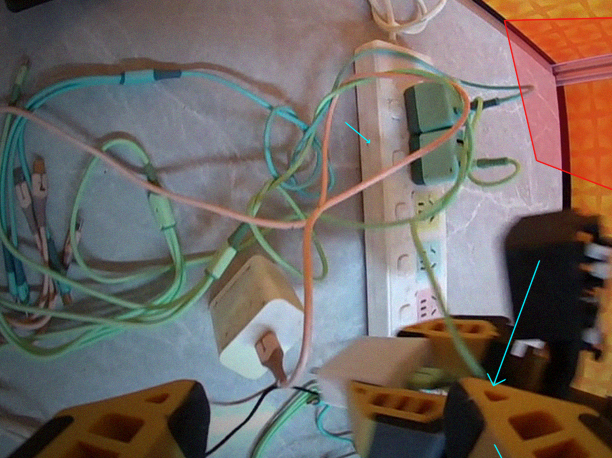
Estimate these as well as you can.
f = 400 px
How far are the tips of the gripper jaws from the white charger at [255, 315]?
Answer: 0.121 m
